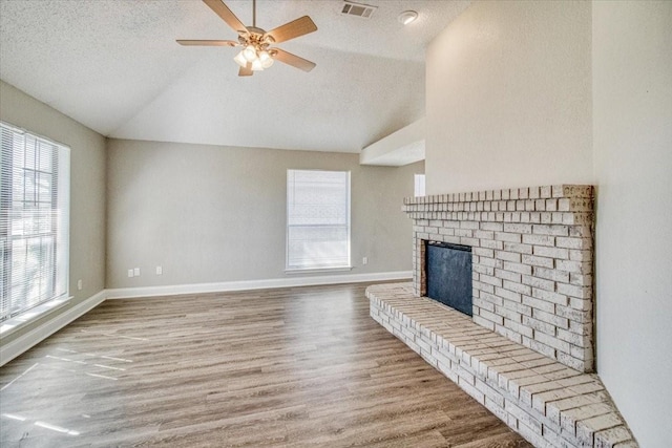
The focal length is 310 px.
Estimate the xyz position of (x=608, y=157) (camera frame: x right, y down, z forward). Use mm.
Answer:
(1474, -358, 1690)

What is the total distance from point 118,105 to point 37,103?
839mm

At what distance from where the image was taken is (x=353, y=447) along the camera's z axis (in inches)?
68.7

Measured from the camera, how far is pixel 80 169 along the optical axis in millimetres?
4047

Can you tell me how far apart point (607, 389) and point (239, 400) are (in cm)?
222

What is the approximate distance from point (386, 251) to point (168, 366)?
14.1 ft

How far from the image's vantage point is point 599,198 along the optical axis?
1788 mm

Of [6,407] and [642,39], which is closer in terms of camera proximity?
[642,39]

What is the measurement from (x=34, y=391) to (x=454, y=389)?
3.11 metres

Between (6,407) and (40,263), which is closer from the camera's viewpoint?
(6,407)

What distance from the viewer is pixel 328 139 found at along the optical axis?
5383mm

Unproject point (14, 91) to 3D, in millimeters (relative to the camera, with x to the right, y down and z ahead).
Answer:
(-2911, -1197, 2826)

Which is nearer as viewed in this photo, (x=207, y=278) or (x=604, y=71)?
(x=604, y=71)

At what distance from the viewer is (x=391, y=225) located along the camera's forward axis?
6184 millimetres

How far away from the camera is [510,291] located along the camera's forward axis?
2.33 metres

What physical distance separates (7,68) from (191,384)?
2.98 m

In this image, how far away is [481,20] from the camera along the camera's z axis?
267cm

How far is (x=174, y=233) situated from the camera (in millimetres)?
5148

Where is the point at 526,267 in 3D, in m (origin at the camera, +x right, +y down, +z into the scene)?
(1.34, 0.30, 2.20)

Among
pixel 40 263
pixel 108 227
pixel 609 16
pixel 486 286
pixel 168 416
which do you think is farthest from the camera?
pixel 108 227

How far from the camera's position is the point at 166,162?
511 cm

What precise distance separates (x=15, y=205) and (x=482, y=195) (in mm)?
4227

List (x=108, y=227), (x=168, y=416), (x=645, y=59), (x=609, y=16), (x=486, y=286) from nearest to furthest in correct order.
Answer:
(x=645, y=59)
(x=609, y=16)
(x=168, y=416)
(x=486, y=286)
(x=108, y=227)
